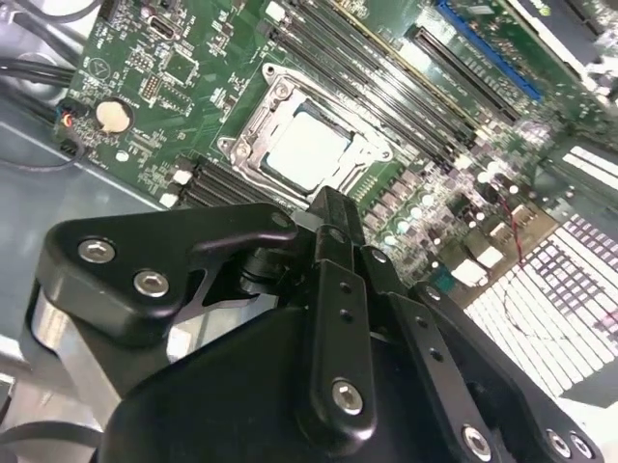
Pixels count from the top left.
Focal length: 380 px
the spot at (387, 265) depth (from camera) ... 12 centimetres.
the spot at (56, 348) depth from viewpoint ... 7 centimetres.
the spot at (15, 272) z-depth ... 17 centimetres.
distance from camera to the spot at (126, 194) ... 27 centimetres.
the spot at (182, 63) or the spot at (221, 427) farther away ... The spot at (182, 63).
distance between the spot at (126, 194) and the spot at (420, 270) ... 24 centimetres.
